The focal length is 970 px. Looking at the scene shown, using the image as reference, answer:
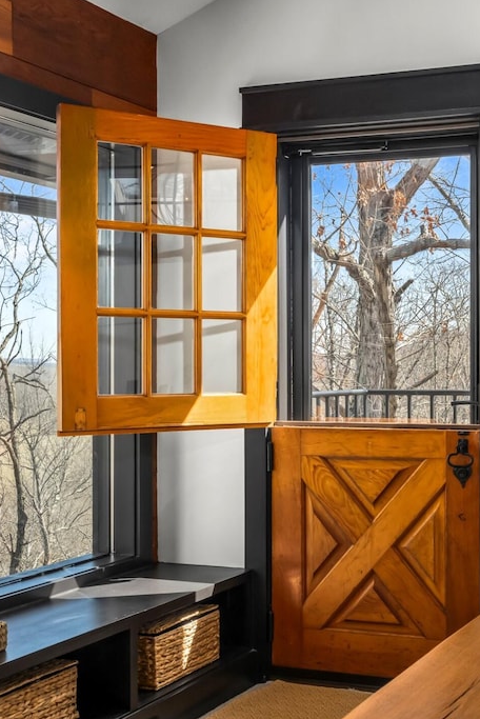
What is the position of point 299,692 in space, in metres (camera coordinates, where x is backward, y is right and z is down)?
(-3.58, 0.22, 1.24)

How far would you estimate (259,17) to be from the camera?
12.4 feet

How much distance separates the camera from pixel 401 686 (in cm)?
167

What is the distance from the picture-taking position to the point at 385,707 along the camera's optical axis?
1570mm

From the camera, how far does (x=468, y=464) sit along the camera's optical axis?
137 inches

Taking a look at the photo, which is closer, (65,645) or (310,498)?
(65,645)

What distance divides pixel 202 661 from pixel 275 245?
61.1 inches

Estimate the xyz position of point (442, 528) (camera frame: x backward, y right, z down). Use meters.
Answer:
(-3.52, 0.74, 0.62)

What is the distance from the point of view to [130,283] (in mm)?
3381

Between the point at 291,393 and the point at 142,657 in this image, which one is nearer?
the point at 142,657

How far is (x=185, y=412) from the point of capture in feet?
11.4

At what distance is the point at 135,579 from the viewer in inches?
141

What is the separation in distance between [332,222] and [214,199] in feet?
1.68

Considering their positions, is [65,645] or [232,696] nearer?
[65,645]

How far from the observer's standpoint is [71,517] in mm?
3526

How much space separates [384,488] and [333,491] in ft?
0.66

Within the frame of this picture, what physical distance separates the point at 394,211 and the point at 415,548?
4.22ft

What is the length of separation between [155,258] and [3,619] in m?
1.32

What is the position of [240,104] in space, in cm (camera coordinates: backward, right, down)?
(-383, 0, -101)

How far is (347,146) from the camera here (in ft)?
12.3

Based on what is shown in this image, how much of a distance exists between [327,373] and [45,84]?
1.49 m
